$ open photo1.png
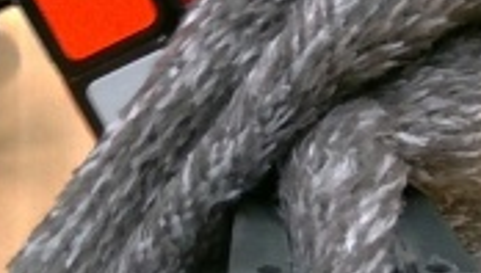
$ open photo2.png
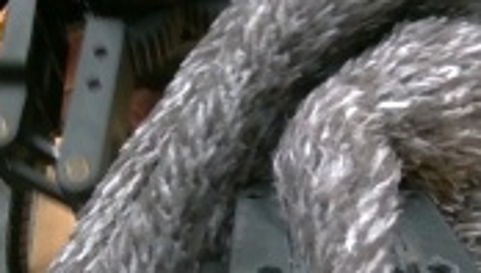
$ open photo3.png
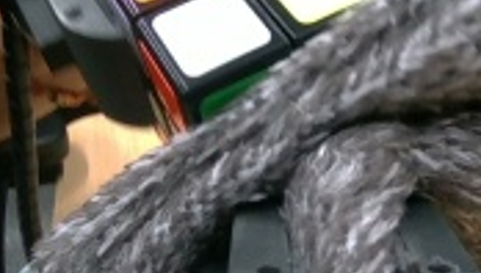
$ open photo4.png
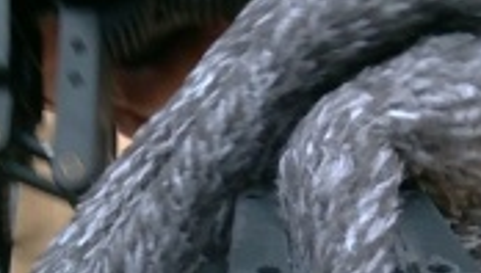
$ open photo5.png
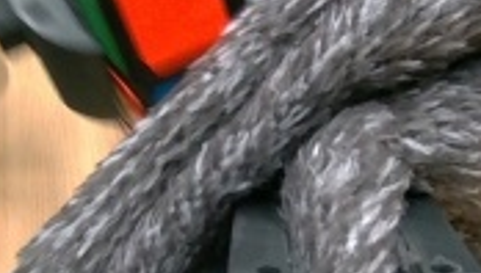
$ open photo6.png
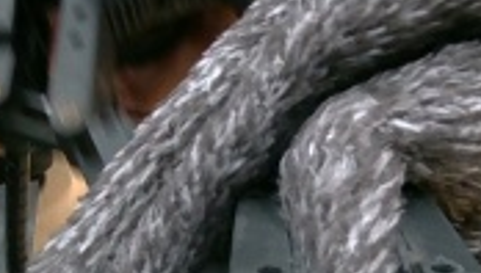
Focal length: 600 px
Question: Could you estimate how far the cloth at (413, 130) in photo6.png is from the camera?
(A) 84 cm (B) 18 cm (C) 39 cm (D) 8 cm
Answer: (D)

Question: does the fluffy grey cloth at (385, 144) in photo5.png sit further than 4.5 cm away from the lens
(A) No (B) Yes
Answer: (B)

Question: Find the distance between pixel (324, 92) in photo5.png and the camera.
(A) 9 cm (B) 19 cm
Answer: (A)

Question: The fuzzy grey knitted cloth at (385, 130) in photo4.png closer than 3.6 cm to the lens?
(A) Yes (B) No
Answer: (B)

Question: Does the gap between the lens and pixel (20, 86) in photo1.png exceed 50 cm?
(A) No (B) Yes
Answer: (A)

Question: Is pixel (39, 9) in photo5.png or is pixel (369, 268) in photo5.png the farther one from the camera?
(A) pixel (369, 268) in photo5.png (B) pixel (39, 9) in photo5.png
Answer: (B)

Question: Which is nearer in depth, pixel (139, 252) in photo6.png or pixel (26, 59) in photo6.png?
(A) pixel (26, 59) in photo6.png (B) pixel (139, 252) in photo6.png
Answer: (B)

